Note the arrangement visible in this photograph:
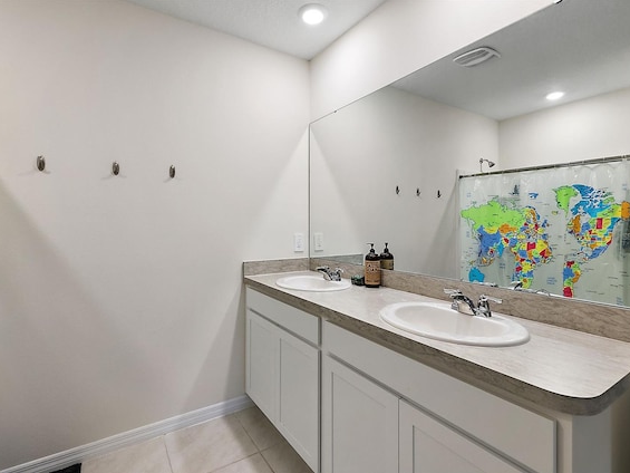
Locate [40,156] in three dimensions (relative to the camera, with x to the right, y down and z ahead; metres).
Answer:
(-1.32, -0.38, 1.51)

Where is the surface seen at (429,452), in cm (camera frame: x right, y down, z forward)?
(33, 62, 94)

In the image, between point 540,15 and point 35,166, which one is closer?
point 540,15

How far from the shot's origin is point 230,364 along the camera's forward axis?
2078mm

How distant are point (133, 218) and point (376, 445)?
1596 millimetres

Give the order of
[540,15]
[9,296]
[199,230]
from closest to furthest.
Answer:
[540,15], [9,296], [199,230]

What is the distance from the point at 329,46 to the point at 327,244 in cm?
134

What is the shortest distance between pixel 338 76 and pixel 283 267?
1.33 metres

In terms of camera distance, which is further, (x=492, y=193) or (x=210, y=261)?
(x=210, y=261)

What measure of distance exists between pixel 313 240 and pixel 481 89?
4.50 feet

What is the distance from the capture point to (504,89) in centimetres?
135

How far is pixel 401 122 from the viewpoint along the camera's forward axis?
1.78 metres

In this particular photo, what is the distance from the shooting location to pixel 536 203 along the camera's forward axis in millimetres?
1235

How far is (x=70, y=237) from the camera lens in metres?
1.59

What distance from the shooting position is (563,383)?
730 millimetres

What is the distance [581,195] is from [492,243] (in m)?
0.36

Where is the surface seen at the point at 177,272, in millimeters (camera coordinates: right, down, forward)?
(-816, 215, 1883)

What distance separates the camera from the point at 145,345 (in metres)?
1.80

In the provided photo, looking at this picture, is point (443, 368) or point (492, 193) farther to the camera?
point (492, 193)

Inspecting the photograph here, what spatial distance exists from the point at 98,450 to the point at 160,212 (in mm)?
1294

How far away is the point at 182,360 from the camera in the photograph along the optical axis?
1.91m

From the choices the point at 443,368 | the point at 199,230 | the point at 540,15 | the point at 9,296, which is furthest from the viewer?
the point at 199,230

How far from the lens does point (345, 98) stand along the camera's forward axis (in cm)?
208
